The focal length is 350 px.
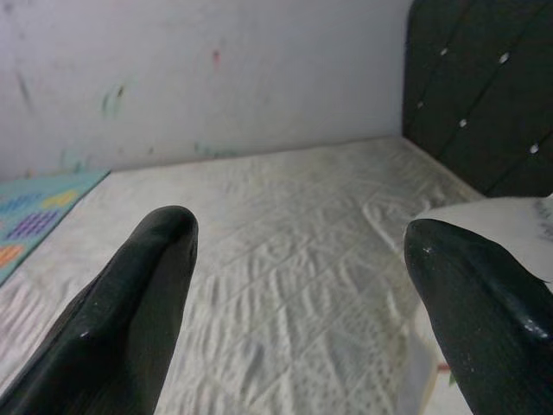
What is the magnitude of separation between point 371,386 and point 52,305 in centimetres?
68.0

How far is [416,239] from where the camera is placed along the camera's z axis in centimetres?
9.7

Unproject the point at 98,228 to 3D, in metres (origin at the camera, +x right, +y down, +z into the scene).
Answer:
(-0.541, 0.068, 1.037)

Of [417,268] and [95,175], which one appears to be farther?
[95,175]

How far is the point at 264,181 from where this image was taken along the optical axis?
120.5 centimetres

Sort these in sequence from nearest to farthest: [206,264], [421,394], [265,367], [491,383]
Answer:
[491,383]
[421,394]
[265,367]
[206,264]

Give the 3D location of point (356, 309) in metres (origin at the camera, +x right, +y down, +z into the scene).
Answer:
(0.143, 0.195, 0.662)

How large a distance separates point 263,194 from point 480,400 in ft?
3.443

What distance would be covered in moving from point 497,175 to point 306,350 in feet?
2.200

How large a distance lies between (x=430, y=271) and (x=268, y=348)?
22.24 inches

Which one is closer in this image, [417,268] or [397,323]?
[417,268]

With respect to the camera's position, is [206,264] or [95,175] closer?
[206,264]

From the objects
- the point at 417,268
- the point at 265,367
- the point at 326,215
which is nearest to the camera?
the point at 417,268

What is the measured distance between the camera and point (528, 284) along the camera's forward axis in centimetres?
6.6

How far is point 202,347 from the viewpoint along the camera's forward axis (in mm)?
618

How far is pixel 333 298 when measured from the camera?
27.18 inches

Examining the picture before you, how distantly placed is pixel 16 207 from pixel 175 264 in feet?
4.712

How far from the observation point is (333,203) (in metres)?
1.022

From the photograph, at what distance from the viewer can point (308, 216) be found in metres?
0.973

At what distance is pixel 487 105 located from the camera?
0.888m

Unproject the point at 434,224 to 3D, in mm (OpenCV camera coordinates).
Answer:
(41, 5, 93)

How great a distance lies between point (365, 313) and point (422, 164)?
70.4cm

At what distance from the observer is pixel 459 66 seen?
0.983 meters
